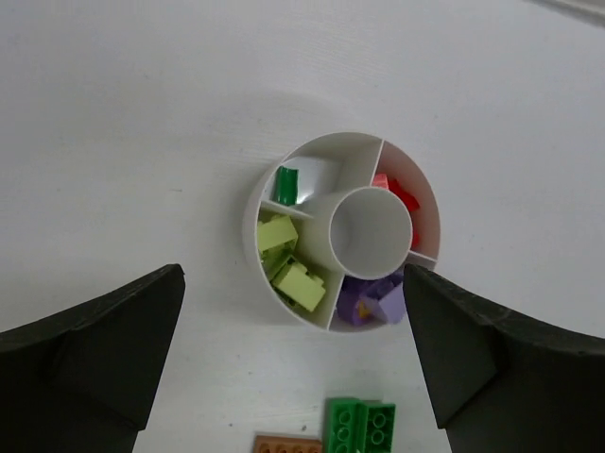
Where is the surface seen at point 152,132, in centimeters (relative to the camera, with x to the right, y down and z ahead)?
(-13.0, -8.5, 31.3)

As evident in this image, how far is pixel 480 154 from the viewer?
417mm

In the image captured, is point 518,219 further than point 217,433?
Yes

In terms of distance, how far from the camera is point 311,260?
0.926 feet

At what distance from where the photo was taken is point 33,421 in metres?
0.071

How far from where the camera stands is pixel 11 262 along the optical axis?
28.3cm

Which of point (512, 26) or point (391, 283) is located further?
point (512, 26)

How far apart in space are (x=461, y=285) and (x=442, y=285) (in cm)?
32.7

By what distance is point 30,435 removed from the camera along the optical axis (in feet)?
0.236

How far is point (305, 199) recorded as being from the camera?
339mm

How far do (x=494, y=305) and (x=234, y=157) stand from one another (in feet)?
0.911

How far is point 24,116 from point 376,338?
1.201ft

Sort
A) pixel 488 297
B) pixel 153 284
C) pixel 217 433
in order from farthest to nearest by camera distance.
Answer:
1. pixel 488 297
2. pixel 217 433
3. pixel 153 284

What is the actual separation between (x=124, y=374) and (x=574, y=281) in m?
0.532

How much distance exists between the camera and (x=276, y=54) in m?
0.345

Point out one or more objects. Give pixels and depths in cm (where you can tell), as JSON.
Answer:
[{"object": "central cup", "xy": [371, 231], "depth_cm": 28.2}, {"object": "green lego", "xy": [285, 184]}]

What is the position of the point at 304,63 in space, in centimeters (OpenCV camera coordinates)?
(0.0, -16.2, 35.4)

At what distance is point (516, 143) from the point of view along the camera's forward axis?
0.433 m
